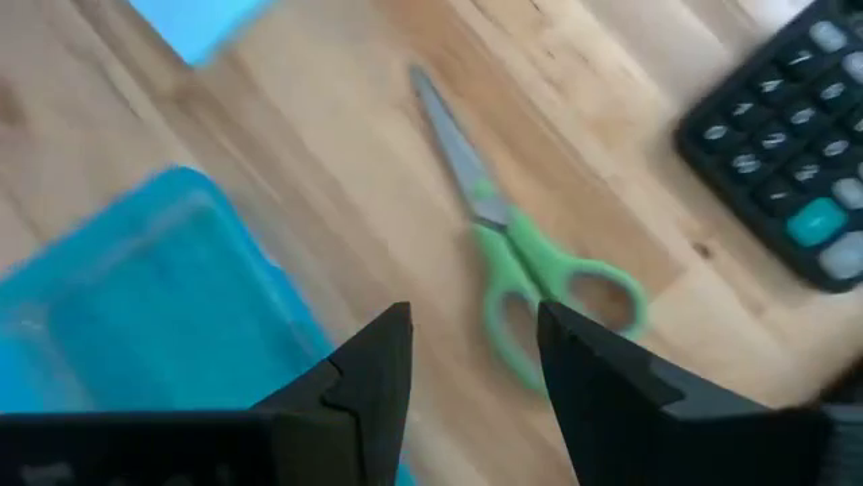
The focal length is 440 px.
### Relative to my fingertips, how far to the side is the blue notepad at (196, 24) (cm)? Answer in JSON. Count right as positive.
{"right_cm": -14.7}

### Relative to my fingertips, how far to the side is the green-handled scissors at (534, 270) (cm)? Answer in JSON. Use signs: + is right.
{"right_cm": 3.9}

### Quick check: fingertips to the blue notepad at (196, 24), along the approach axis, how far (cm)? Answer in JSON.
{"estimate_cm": 17.4}

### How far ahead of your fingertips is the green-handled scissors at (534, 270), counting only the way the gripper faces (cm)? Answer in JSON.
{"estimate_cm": 11.4}

